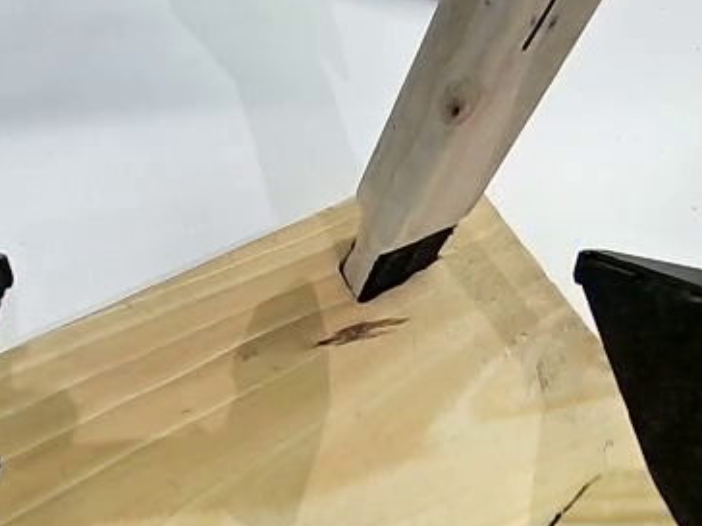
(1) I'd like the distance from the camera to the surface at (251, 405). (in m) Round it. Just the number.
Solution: 0.16
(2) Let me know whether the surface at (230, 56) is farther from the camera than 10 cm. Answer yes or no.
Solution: Yes
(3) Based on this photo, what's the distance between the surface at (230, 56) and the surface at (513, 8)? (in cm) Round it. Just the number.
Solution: 14
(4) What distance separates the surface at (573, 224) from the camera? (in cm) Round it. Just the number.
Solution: 26
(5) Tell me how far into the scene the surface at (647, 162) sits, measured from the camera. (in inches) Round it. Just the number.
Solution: 12
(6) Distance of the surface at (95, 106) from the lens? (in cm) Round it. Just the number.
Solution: 19
